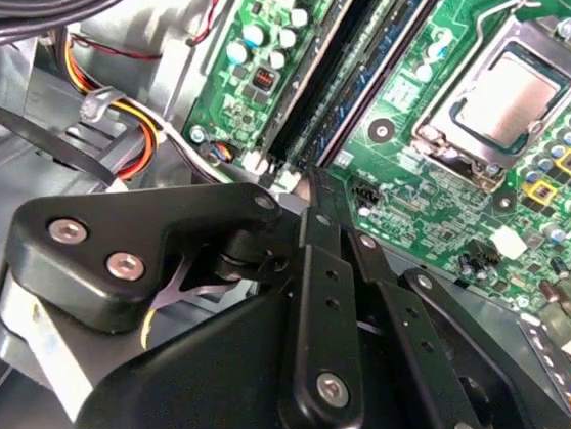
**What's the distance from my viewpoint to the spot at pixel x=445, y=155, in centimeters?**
18.9cm.

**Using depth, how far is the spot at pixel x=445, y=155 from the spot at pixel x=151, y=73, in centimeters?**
14.3cm.

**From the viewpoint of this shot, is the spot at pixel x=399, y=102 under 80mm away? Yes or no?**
No.

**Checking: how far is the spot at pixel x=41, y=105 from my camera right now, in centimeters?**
16.2cm.

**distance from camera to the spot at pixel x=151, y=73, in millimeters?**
191mm.

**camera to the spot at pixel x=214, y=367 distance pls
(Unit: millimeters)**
67mm.

